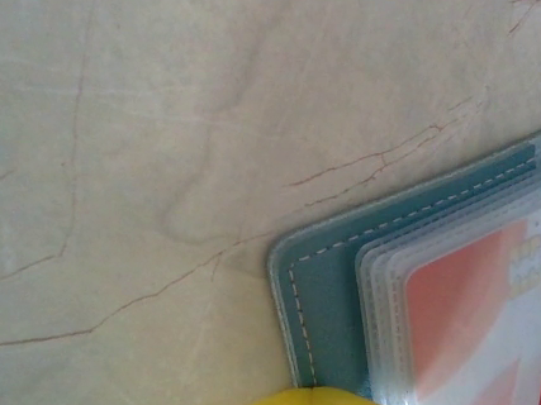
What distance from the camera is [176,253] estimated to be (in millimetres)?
73

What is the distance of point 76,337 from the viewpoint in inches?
2.75

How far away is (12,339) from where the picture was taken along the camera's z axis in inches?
2.61

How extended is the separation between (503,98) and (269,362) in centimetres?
6.6

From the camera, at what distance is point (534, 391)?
3.90 inches

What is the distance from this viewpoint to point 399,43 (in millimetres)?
80

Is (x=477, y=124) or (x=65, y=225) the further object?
(x=477, y=124)

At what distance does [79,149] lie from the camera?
6.4 centimetres

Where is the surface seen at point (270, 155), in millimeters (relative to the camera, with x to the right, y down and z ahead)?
(0, -7, 76)

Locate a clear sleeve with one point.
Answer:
[466,300]

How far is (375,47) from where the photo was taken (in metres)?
0.079

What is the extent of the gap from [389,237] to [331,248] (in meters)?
0.010

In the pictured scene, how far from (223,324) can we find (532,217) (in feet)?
0.187

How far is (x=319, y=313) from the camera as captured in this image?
82mm

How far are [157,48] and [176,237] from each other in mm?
26

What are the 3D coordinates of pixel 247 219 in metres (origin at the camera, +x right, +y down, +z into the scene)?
(-0.003, 0.003, 0.077)

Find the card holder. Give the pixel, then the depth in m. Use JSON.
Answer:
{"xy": [314, 300], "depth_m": 0.081}
